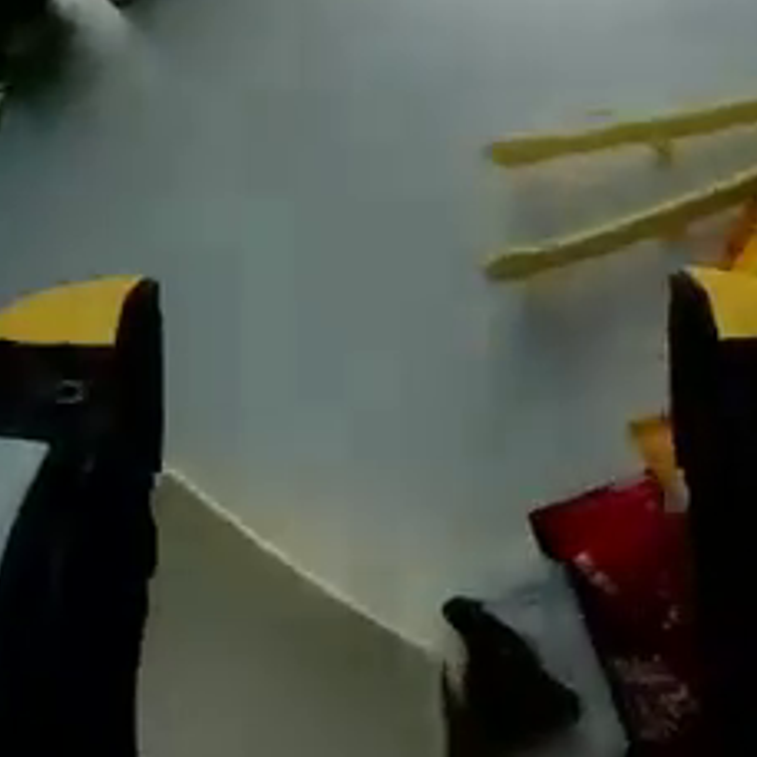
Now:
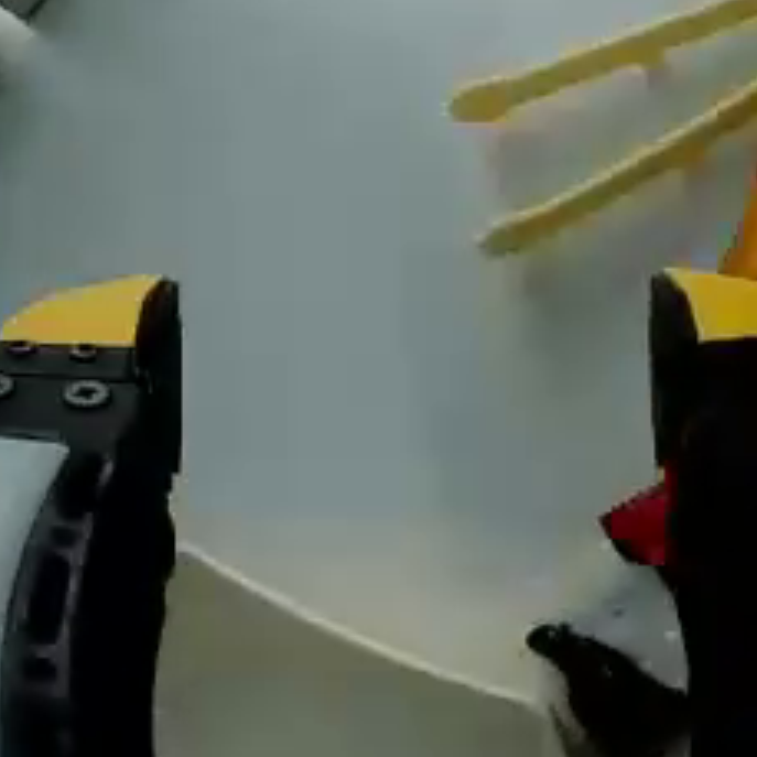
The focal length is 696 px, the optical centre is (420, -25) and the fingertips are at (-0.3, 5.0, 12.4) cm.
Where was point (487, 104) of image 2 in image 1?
[514, 155]
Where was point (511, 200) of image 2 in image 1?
[519, 237]
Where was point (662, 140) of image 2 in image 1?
[656, 208]
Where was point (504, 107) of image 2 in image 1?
[528, 160]
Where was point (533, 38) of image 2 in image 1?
[567, 107]
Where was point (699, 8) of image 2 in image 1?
[712, 106]
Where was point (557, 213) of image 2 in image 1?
[555, 254]
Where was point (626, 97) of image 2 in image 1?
[633, 169]
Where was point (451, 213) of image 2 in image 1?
[463, 241]
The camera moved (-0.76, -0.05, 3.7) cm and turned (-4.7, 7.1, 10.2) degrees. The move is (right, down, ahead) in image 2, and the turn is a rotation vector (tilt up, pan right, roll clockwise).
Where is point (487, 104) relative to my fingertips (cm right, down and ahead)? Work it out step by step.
Match in image 1: (514, 155)
Lens distortion: too large to triangulate
Estimated depth ~ 21.0 cm
Right of the camera = (x - centre x) * depth / focal length = (487 - 420) * 21.0 / 696 = 2.0 cm
Down from the camera = (y - centre y) * depth / focal length = (104 - (-25)) * 21.0 / 696 = 3.9 cm
Offset = (right, down, depth) - fingertips = (2.0, 3.9, 21.0) - (-0.3, 5.0, 12.4) = (2.3, -1.1, 8.6) cm
Would closing now pinch that exact spot? no
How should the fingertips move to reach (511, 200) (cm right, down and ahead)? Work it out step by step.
Match in image 1: (519, 237)
Lens distortion: too large to triangulate
Estimated depth ~ 19.9 cm
Right of the camera ~ 2.7 cm
Down from the camera ~ 6.7 cm
Offset = (right, down, depth) - fingertips = (2.7, 6.7, 19.9) - (-0.3, 5.0, 12.4) = (3.0, 1.7, 7.5) cm
Would closing now pinch that exact spot? no
